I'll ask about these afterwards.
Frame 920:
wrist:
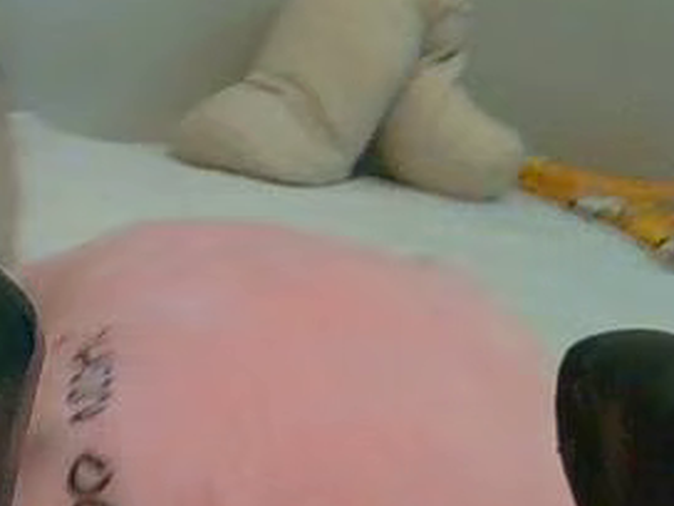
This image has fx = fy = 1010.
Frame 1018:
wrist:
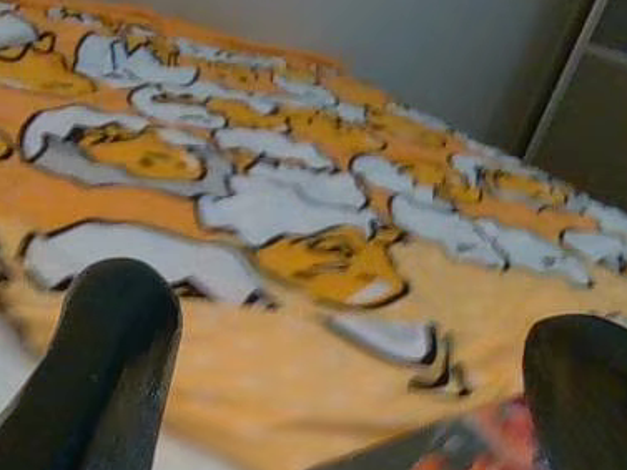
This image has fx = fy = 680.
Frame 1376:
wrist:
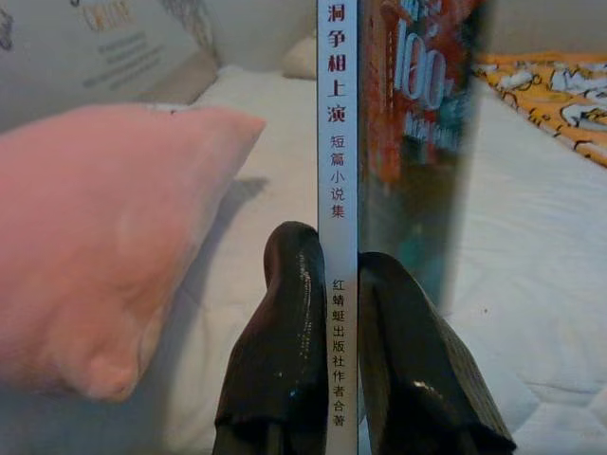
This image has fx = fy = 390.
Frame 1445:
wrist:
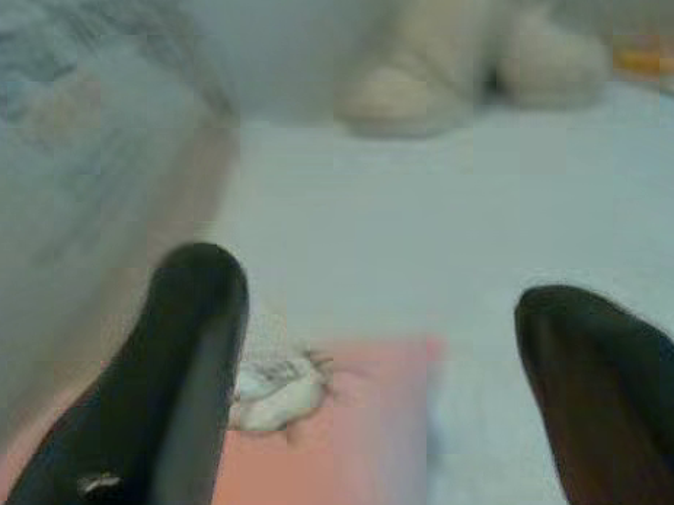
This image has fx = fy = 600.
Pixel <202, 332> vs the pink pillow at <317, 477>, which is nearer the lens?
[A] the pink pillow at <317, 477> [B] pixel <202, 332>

B

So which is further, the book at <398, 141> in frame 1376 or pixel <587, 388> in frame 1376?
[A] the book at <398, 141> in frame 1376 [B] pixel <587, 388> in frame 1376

B

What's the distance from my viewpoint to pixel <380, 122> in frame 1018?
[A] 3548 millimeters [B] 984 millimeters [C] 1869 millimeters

B

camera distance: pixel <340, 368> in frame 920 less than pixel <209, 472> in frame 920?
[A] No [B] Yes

A

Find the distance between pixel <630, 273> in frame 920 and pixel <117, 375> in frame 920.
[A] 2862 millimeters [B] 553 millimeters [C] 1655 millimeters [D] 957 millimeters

D

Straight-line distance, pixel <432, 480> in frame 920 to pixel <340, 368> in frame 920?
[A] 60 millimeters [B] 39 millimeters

A

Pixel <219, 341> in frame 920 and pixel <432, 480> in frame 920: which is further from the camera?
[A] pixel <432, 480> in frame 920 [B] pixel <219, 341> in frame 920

B

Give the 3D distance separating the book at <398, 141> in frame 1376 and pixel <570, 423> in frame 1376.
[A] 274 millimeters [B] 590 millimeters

A

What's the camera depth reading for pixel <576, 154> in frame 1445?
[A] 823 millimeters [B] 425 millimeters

A

